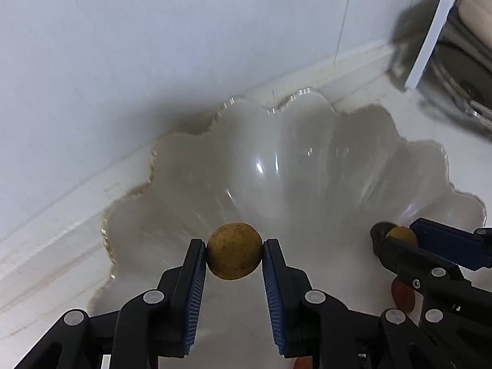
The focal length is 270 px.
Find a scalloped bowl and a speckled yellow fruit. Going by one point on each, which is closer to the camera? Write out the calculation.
Scalloped bowl: at (313, 174), depth ≈ 22.0 cm
Speckled yellow fruit: at (235, 243), depth ≈ 11.5 cm
Comparison: 11.5 < 22.0
Answer: speckled yellow fruit
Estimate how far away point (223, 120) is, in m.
0.20
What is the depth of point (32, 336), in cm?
16.3
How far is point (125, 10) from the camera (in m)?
0.11
